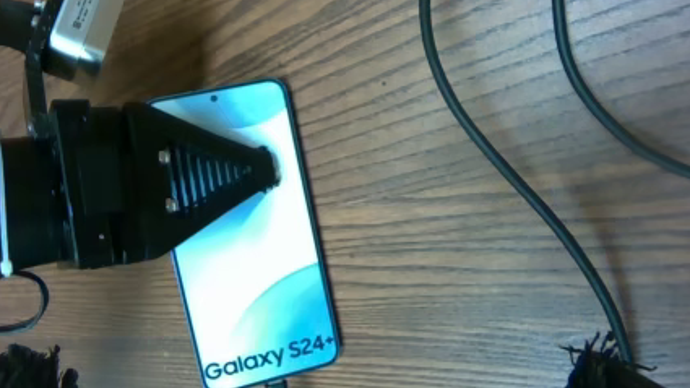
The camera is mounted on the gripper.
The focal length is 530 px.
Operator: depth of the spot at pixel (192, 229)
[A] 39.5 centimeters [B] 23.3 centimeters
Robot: B
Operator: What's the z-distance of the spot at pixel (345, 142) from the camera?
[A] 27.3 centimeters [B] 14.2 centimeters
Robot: A
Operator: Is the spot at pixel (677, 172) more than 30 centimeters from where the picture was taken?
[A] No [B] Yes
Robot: A
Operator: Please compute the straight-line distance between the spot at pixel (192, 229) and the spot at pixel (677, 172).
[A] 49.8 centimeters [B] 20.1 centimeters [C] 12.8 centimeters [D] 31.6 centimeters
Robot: B
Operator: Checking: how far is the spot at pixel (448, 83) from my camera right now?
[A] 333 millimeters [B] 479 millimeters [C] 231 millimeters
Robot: C
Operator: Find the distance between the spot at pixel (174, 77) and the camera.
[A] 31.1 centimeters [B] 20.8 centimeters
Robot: A
